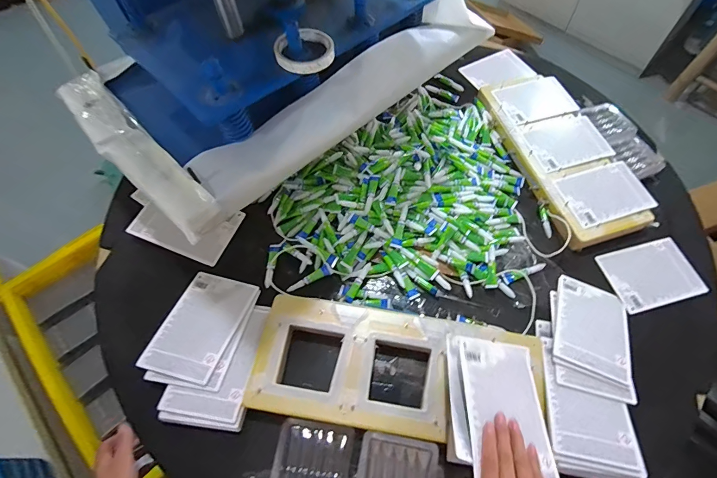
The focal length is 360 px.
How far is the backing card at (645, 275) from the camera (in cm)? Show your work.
Edges: (595, 257), (709, 290)
Actual span ≈ 21.8 cm
Span in the image = √((709 - 595)² + (290 - 257)²) = 119 px
Distance = focal length · actual span / span in the image = 360 · 21.8 / 119 = 65.9 cm
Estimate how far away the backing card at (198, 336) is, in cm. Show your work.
Edges: (229, 278), (169, 376)
Actual span ≈ 18.5 cm
Span in the image = √((229 - 169)² + (376 - 278)²) = 115 px
Distance = focal length · actual span / span in the image = 360 · 18.5 / 115 = 57.9 cm
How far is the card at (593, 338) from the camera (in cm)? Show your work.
Edges: (562, 275), (632, 387)
Actual span ≈ 21.9 cm
Span in the image = √((632 - 562)² + (387 - 275)²) = 132 px
Distance = focal length · actual span / span in the image = 360 · 21.9 / 132 = 59.7 cm
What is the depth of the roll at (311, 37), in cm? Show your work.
Edges: (273, 51), (335, 51)
Actual span ≈ 9.6 cm
Span in the image = 335 - 273 = 62 px
Distance = focal length · actual span / span in the image = 360 · 9.6 / 62 = 55.7 cm
